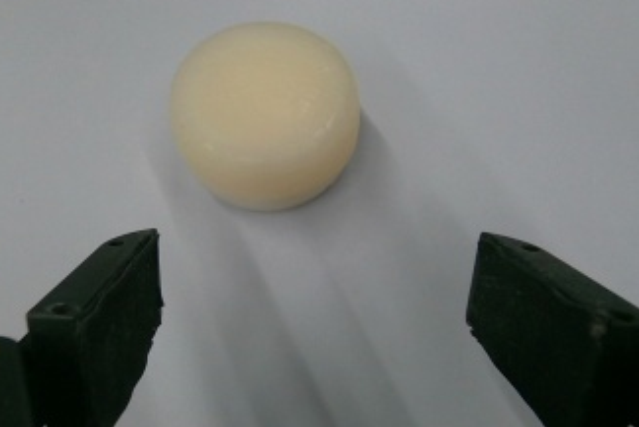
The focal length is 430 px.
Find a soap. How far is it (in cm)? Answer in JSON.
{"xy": [268, 115], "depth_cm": 13.7}
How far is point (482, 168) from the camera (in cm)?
16.3
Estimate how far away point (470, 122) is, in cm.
17.2
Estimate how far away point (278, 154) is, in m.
0.14
